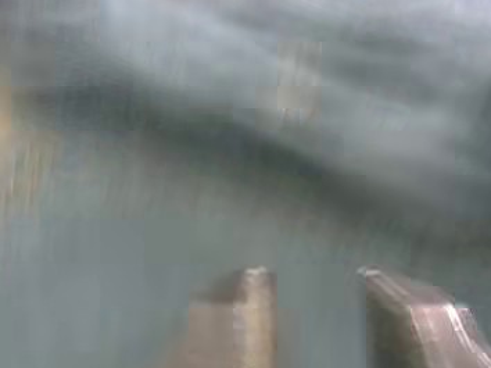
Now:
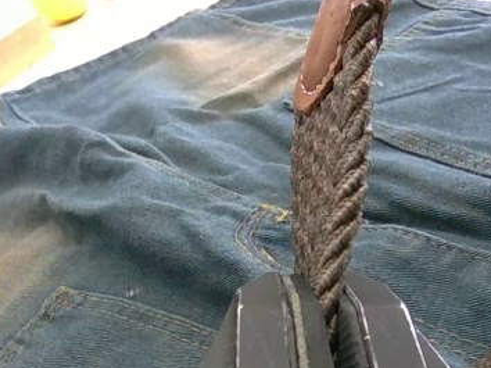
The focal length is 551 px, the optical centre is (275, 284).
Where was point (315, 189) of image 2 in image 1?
moved
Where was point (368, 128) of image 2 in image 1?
moved
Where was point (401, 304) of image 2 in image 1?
on the gripper
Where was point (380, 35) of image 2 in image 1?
moved
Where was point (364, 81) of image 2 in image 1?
moved
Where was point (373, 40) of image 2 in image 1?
moved
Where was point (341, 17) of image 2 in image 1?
moved
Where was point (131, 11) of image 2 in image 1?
out of view
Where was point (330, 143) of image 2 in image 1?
moved
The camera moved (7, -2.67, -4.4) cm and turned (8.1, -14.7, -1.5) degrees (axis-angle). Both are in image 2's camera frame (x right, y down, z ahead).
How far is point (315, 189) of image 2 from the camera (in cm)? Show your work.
Match in image 1: it moved, so can't triangulate
Estimated depth ≈ 9.2 cm
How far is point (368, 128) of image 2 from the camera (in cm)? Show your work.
Match in image 1: it moved, so can't triangulate
Estimated depth ≈ 8.1 cm
